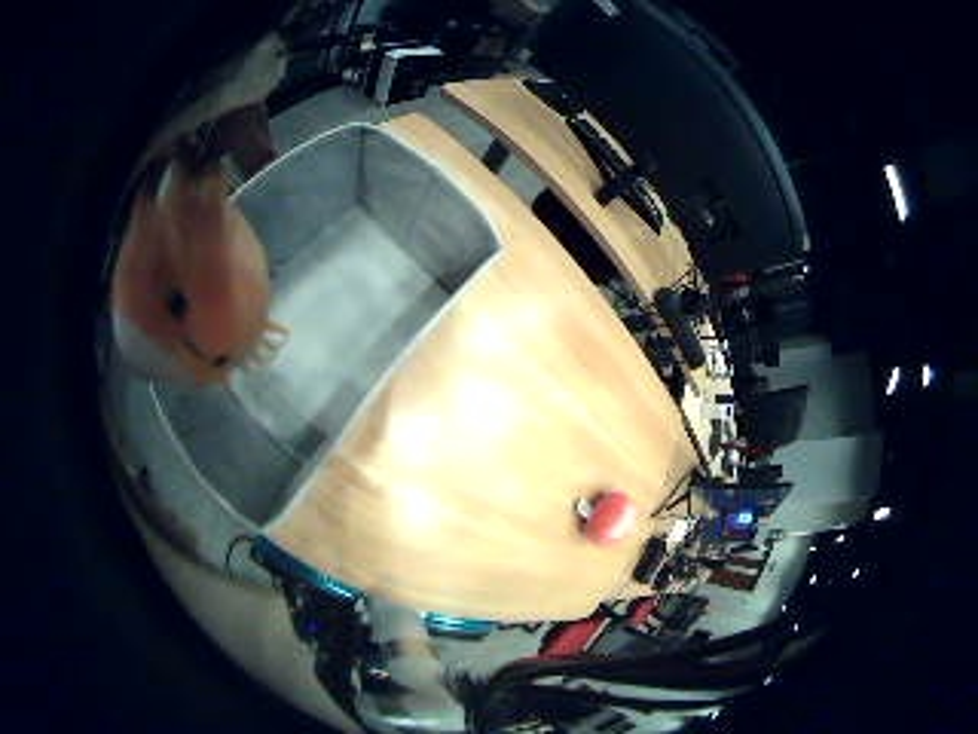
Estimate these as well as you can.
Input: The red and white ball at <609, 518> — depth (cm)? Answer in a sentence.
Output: The camera is 35.4 centimeters from the red and white ball at <609, 518>.
